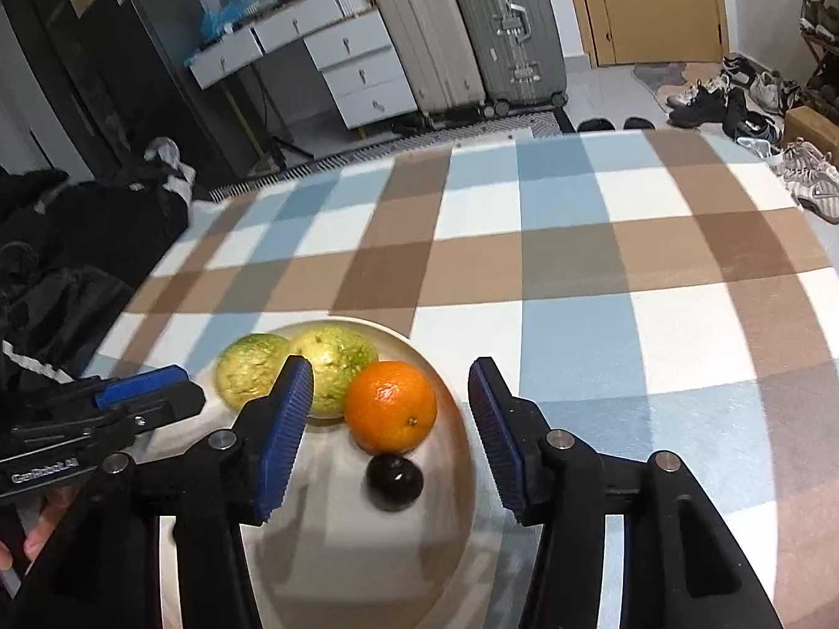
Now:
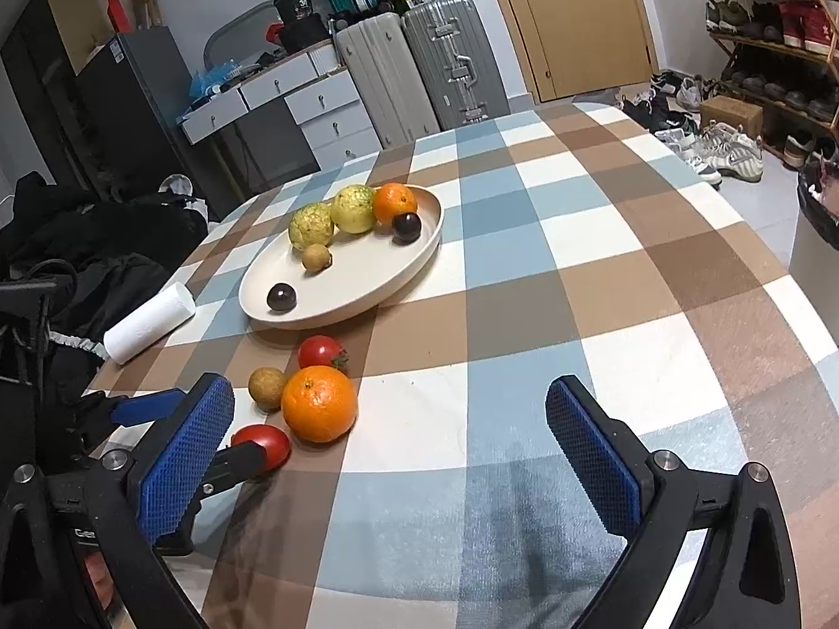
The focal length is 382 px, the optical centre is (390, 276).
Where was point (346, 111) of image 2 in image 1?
[374, 57]
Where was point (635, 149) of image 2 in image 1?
[816, 310]
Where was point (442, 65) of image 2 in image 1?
[490, 14]
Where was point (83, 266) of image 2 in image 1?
[39, 278]
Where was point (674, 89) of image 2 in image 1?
[748, 80]
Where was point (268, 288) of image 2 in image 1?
hidden
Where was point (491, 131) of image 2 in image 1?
[579, 165]
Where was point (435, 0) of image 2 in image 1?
out of view
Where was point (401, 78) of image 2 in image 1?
[442, 24]
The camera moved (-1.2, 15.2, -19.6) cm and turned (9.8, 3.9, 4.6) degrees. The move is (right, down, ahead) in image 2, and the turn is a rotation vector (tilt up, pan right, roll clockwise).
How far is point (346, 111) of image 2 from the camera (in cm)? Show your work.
In image 1: (374, 57)
Lens distortion: too large to triangulate
Estimated depth ≈ 168.0 cm
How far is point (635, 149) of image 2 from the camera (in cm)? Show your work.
In image 1: (816, 310)
Lens distortion: too large to triangulate
Estimated depth ≈ 31.9 cm
